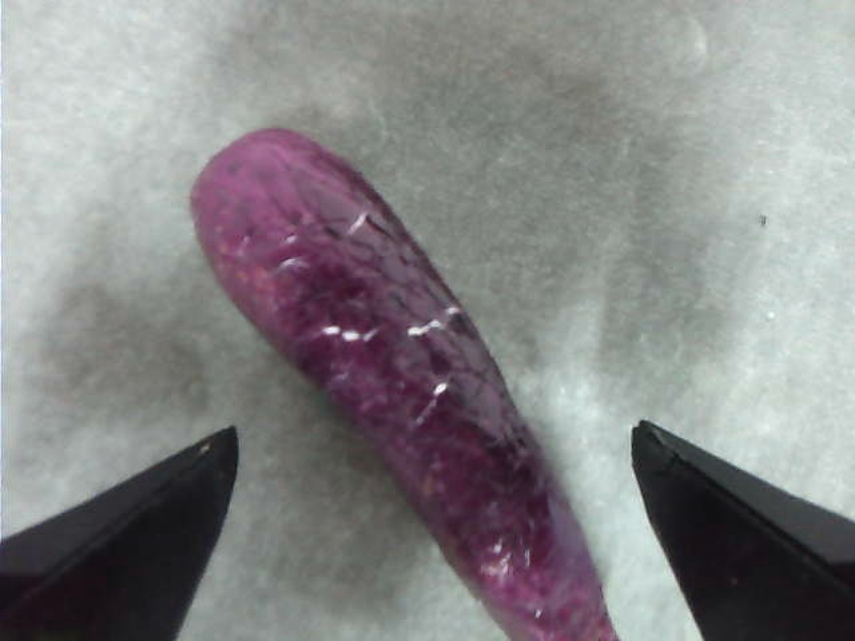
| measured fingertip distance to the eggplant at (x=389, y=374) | 2.2 centimetres. |
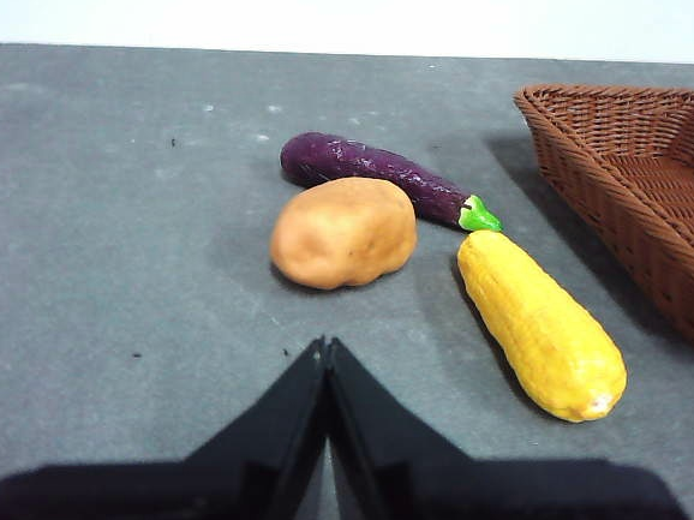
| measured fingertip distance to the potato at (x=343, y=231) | 15.4 centimetres. |
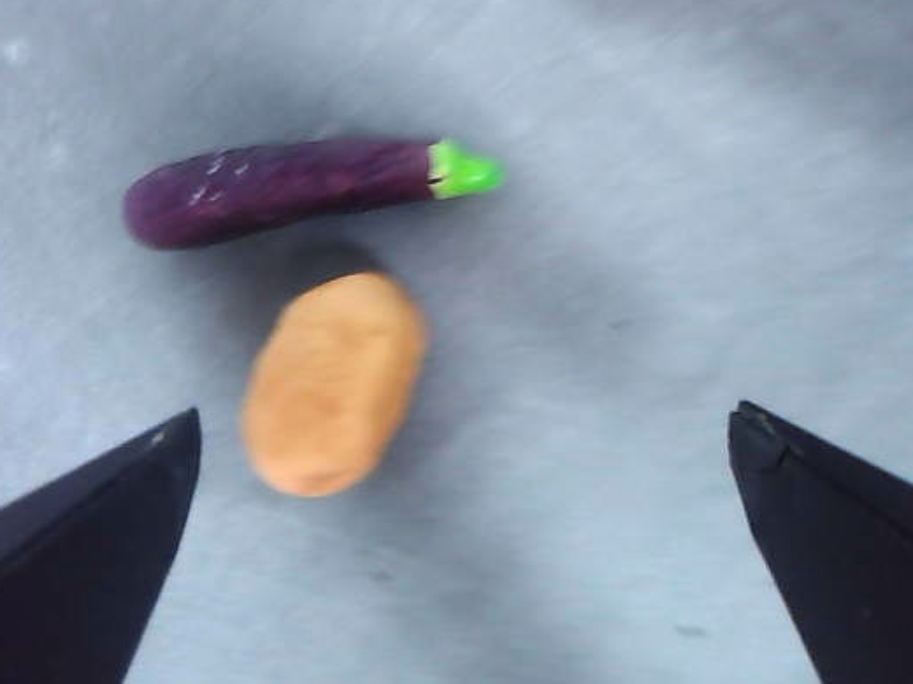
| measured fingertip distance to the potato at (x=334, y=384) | 17.8 centimetres. |
